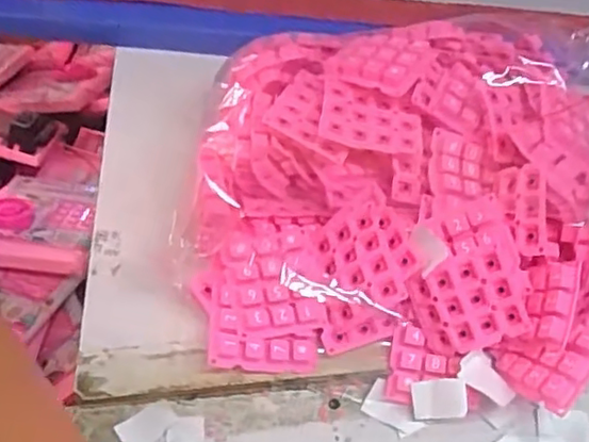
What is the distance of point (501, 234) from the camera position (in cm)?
34.1

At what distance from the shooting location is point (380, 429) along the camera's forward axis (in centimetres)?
35.1

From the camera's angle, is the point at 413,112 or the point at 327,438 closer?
the point at 327,438

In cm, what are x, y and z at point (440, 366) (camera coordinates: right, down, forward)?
(8.1, 8.1, 35.2)

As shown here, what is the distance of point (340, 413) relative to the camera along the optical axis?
1.178 ft

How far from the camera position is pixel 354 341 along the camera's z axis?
0.365 metres

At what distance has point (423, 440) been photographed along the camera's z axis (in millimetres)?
346

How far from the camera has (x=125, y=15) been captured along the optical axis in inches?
21.08

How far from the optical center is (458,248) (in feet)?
1.139

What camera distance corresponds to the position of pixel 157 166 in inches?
18.02

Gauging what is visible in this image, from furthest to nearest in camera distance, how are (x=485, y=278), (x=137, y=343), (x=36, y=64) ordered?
1. (x=36, y=64)
2. (x=137, y=343)
3. (x=485, y=278)

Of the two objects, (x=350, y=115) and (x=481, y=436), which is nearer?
(x=481, y=436)

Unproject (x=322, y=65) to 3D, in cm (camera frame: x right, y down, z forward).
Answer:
(1.8, -9.4, 41.0)

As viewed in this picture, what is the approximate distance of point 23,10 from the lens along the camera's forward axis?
0.541m

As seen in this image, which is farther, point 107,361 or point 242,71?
point 242,71

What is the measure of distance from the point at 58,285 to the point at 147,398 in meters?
0.400

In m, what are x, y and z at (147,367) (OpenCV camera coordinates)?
(-0.079, 0.082, 0.371)

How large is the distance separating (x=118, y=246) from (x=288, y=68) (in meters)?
0.151

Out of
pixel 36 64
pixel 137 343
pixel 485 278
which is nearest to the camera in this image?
pixel 485 278

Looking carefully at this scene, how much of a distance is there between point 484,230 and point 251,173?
0.455ft

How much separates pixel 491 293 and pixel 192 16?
0.327 meters

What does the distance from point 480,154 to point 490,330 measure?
4.25 inches

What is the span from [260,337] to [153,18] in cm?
29.1
